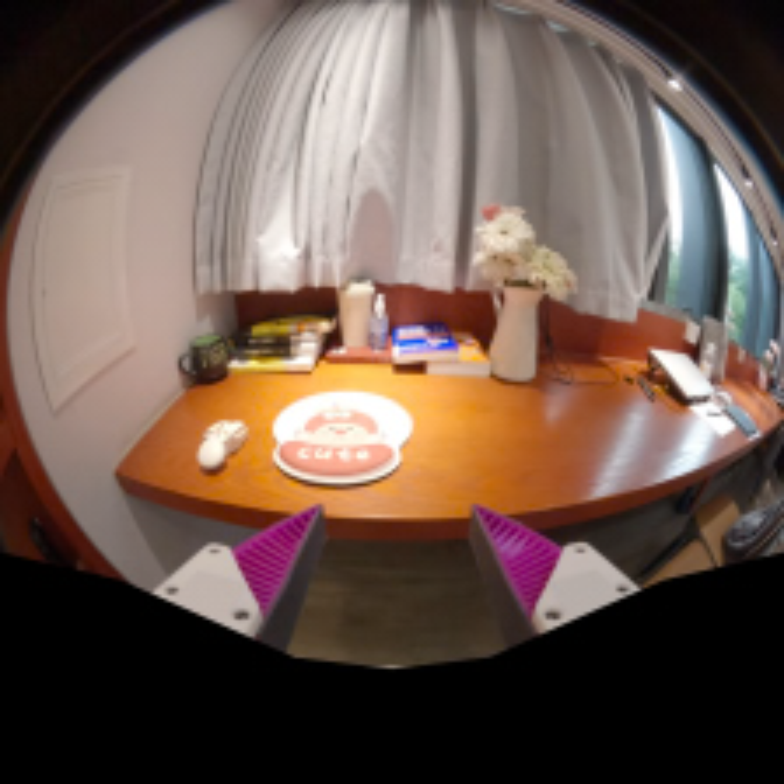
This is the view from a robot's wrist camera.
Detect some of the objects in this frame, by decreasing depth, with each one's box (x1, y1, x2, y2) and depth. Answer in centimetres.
blue book: [392, 322, 458, 364], 72.7 cm
clear pump bottle: [368, 294, 388, 350], 71.0 cm
beige cup: [340, 280, 374, 346], 69.0 cm
white flower vase: [490, 287, 542, 382], 64.4 cm
dark green mug: [178, 332, 231, 382], 58.5 cm
white flower: [472, 206, 578, 301], 49.9 cm
white cartoon placemat: [273, 392, 413, 486], 46.7 cm
white computer mouse: [196, 438, 228, 472], 37.7 cm

